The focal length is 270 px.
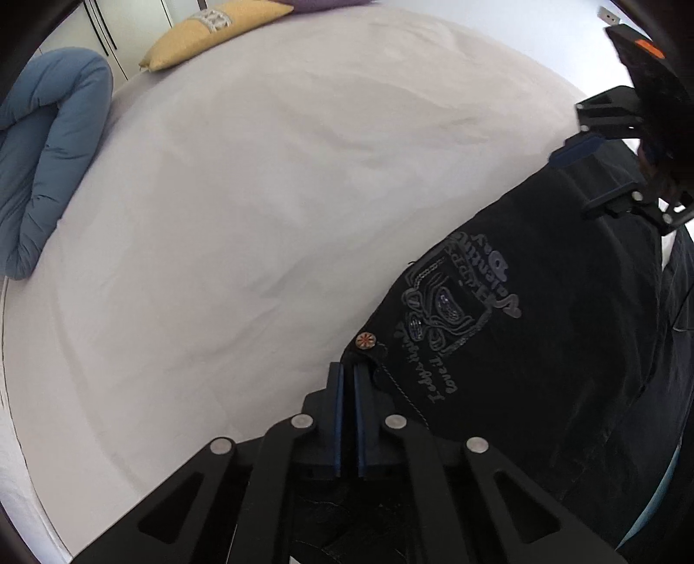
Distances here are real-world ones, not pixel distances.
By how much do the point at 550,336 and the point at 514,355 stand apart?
2.9cm

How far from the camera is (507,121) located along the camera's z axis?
0.710 feet

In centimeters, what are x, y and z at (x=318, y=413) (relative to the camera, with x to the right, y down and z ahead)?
(-1.0, 3.9, 8.5)

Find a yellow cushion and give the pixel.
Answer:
[213, 31]

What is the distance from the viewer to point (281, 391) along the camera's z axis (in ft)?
0.470

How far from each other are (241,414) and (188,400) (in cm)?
4.0

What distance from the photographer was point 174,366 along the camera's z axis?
148 mm

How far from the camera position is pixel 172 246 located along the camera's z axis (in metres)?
0.173

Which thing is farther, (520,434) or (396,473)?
(520,434)

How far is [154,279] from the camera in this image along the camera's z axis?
166 mm

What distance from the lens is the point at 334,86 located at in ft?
0.733

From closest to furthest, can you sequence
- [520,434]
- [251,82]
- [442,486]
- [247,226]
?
[442,486]
[520,434]
[247,226]
[251,82]

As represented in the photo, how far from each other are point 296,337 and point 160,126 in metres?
0.340

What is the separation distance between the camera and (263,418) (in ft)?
0.455

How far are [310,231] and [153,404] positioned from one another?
16.5 cm

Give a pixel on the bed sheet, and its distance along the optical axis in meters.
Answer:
(260, 195), 0.182 meters

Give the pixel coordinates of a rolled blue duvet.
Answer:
(44, 156)

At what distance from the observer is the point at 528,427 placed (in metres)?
0.115

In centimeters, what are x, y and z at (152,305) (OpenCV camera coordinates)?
(-14.4, 0.5, 16.0)

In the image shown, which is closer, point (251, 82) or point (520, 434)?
point (520, 434)
